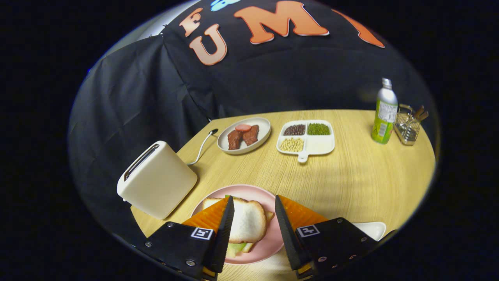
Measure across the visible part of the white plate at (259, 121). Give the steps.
Real size ≈ 20.7 cm
Opposite edges: (218, 146), (270, 125)
Size in pixels = √((270 - 218)² + (146 - 125)²) = 56 px
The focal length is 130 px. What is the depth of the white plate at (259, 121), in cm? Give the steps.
Distance from the camera = focal length · real size / size in pixels = 130 · 20.7 / 56 = 48.1 cm
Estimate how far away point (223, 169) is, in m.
0.360
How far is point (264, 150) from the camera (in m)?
0.370
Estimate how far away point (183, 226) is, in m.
0.061
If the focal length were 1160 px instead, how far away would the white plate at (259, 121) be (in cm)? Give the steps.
Distance from the camera = focal length · real size / size in pixels = 1160 · 20.7 / 56 = 428.8 cm
